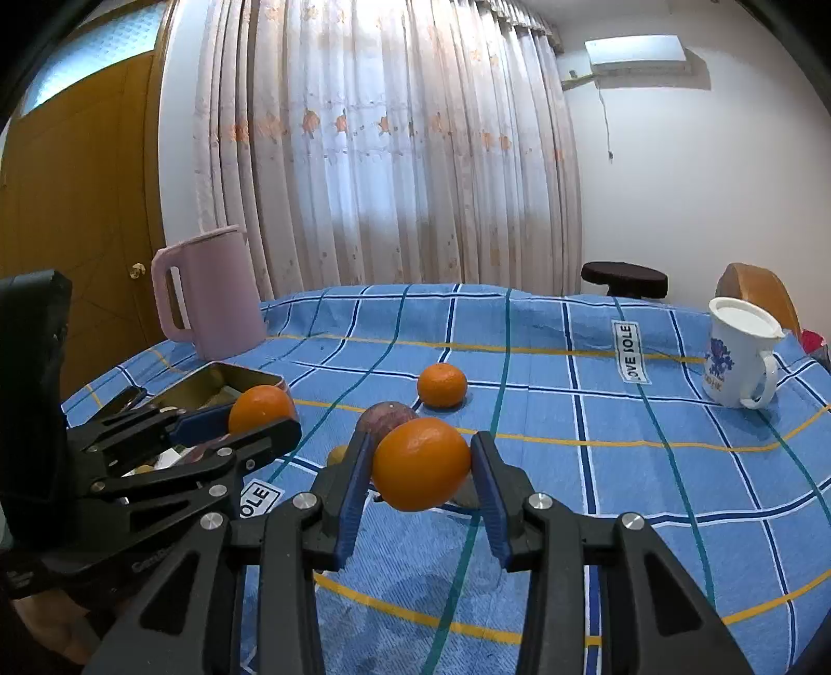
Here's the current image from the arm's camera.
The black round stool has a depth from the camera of 159.6 cm.
